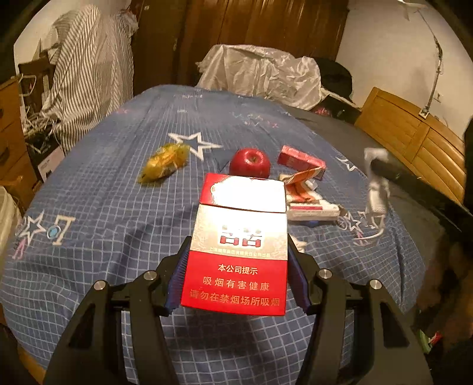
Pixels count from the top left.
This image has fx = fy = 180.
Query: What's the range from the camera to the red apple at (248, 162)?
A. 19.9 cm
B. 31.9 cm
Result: B
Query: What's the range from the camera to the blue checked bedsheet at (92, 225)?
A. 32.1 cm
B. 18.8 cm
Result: B
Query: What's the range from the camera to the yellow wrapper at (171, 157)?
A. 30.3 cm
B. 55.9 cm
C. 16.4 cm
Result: A
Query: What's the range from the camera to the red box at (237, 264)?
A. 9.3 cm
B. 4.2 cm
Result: A
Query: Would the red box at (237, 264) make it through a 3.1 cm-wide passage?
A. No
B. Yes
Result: A
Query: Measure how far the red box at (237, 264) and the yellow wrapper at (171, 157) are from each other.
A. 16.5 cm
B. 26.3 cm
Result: B
